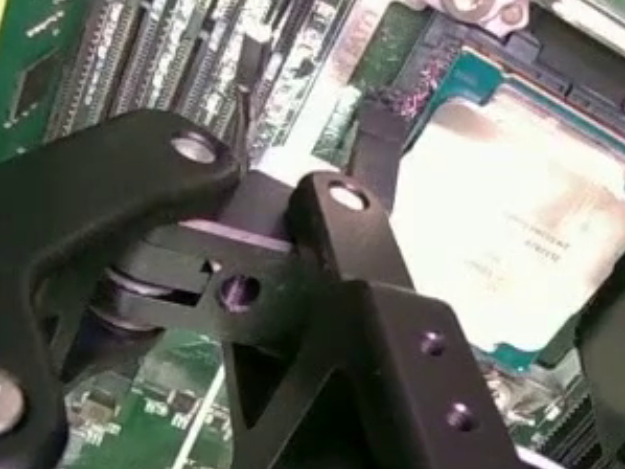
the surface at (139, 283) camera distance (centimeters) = 11
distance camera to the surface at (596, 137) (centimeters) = 13
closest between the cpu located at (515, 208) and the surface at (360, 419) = surface at (360, 419)
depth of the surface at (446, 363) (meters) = 0.08
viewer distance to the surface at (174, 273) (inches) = 4
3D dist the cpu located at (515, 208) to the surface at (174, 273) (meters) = 0.06
